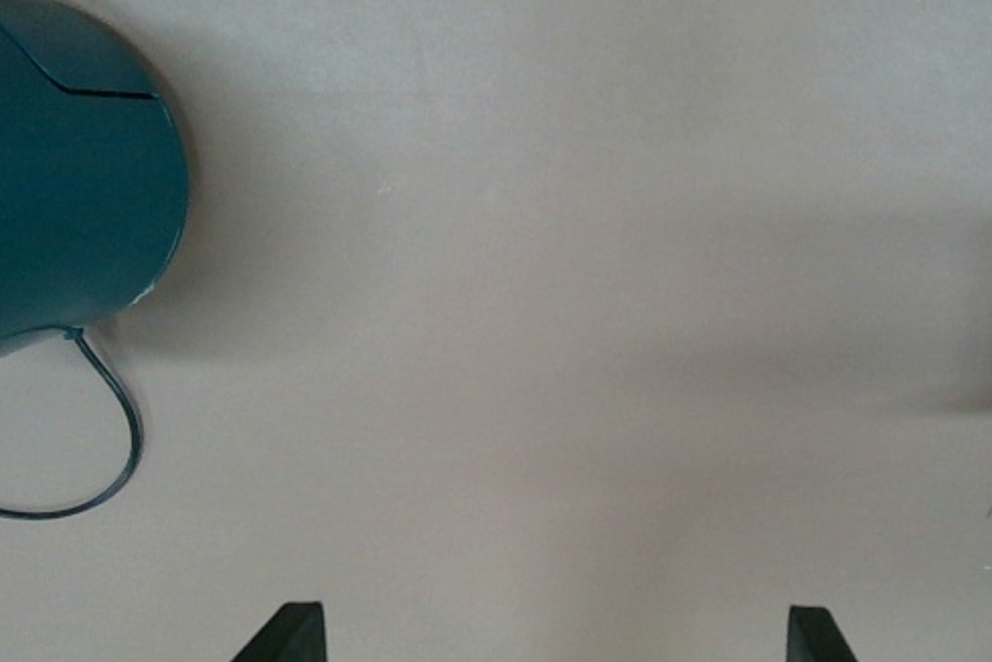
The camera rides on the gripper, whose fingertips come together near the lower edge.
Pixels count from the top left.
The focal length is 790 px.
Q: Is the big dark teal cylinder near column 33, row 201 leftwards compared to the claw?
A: Yes.
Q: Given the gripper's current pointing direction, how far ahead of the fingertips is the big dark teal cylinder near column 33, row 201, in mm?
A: 255 mm.
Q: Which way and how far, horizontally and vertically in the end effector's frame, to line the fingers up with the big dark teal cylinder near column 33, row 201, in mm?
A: Left 290 mm, up 124 mm.
